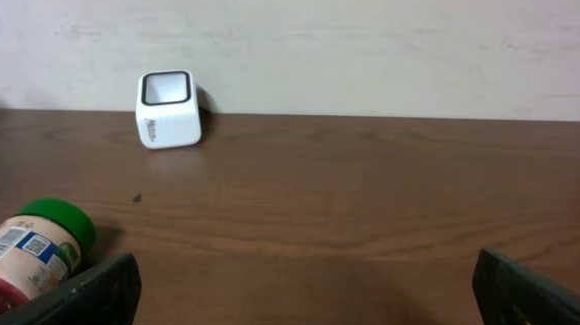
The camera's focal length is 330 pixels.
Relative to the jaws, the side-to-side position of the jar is 20.1 cm to the left.
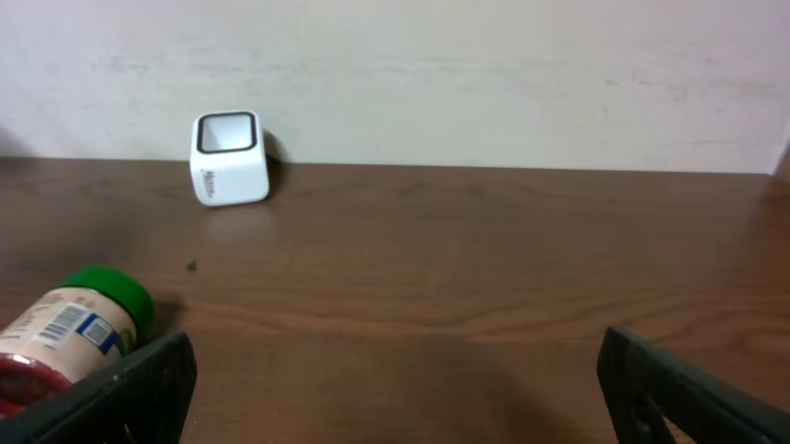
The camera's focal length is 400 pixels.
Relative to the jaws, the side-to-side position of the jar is 19.7 cm to the left.
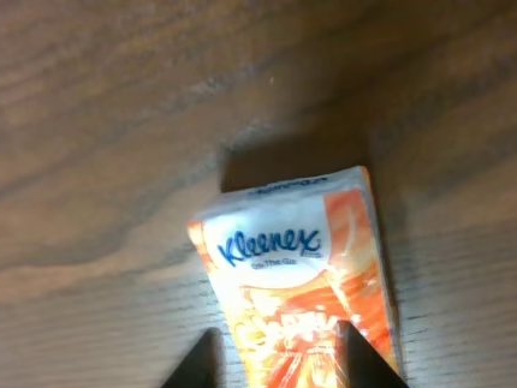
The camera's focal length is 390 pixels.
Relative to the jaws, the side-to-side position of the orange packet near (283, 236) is 0.3 cm to the right.
